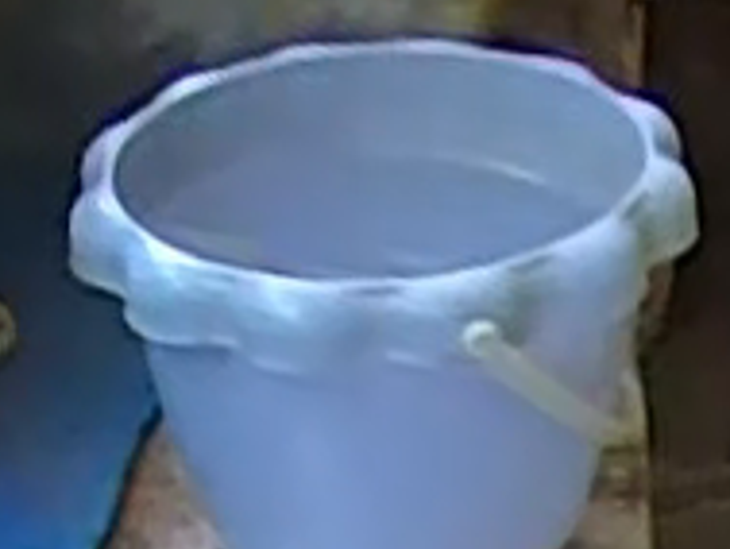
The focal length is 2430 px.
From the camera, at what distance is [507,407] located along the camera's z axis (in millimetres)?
590

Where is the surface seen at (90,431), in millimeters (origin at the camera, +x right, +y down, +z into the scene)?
(-82, 47, 724)

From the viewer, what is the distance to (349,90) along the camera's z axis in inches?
27.53

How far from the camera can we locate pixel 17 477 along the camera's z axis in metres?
0.710

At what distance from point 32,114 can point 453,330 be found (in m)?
0.291

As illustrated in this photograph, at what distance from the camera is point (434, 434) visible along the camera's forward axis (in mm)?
603

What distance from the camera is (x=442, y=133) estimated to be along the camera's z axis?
2.325 feet

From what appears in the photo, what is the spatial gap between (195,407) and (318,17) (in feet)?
0.937

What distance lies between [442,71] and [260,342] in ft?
0.491

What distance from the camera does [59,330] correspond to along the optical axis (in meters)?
0.784

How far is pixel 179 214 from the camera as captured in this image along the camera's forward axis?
68.7 cm

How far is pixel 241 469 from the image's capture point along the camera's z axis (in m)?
0.631

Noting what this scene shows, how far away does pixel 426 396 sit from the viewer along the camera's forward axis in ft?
1.934

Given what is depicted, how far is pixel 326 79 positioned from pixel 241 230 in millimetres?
50

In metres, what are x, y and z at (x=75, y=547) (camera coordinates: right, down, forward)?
(-0.080, 0.075, 0.672)

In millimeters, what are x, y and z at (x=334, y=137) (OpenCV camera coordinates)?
(-9, -39, 699)
